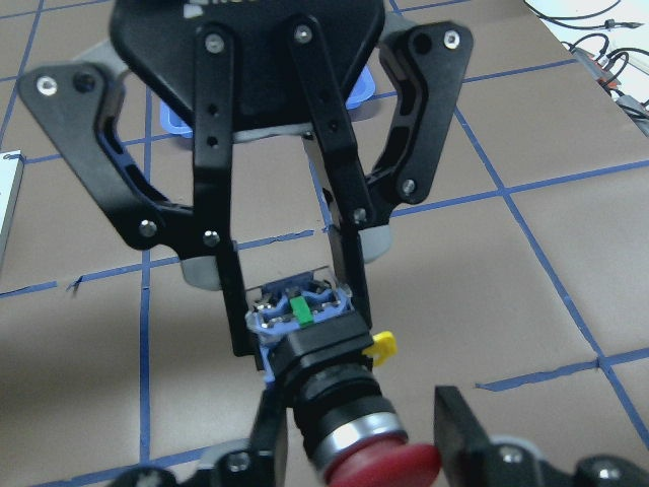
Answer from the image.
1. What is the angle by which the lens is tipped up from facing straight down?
Roughly 36 deg.
